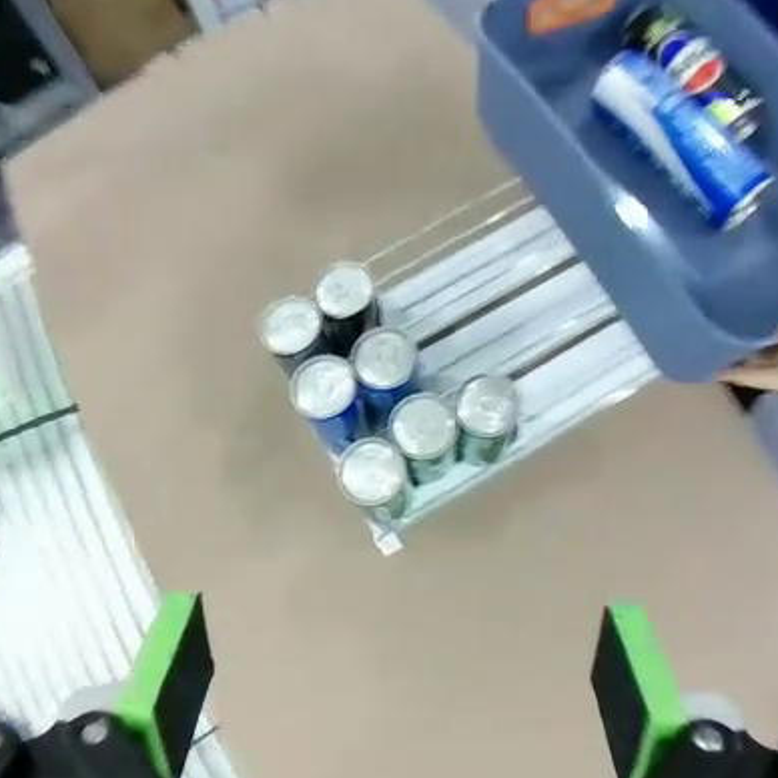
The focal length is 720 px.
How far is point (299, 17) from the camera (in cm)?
84.8
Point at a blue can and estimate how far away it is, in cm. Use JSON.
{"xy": [383, 355], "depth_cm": 56.9}
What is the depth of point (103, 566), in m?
0.828
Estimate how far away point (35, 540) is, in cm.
84.4
